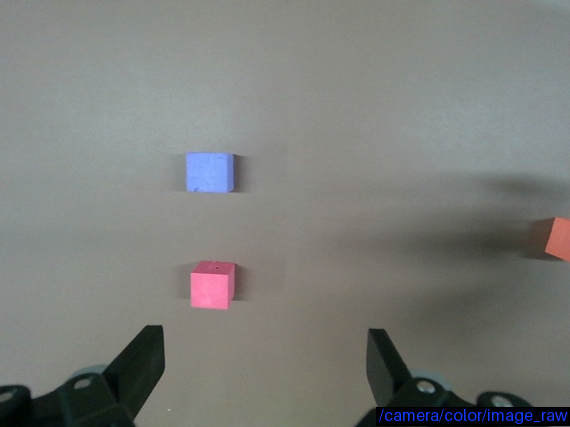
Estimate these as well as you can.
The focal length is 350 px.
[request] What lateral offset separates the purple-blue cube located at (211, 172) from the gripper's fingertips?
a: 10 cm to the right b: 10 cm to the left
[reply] b
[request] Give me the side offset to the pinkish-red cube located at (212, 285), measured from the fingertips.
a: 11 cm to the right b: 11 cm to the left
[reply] b
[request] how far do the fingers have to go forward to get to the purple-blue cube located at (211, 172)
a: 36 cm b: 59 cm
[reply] a
